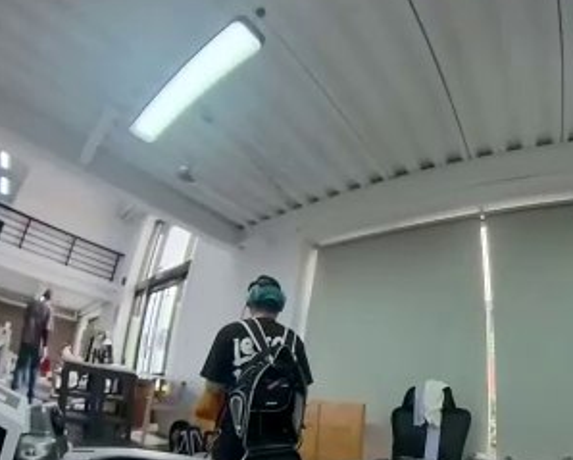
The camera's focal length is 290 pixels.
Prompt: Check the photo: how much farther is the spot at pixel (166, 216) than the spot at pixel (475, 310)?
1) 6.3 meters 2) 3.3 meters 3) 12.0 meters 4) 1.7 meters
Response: 4) 1.7 meters

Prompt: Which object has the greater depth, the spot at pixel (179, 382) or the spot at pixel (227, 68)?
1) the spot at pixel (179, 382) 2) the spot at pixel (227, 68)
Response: 1) the spot at pixel (179, 382)

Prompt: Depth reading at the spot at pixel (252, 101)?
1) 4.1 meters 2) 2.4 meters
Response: 2) 2.4 meters

